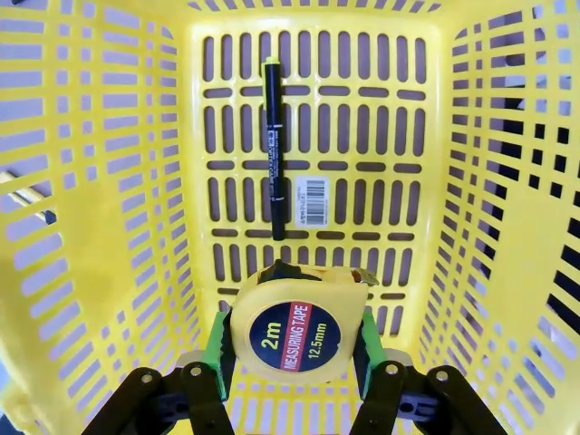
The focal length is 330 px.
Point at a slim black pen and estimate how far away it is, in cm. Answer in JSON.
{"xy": [273, 144], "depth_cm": 21.8}
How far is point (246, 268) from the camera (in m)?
0.265
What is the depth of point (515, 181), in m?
0.139
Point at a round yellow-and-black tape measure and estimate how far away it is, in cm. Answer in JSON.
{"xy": [299, 327], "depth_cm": 12.3}
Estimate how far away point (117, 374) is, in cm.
15.9
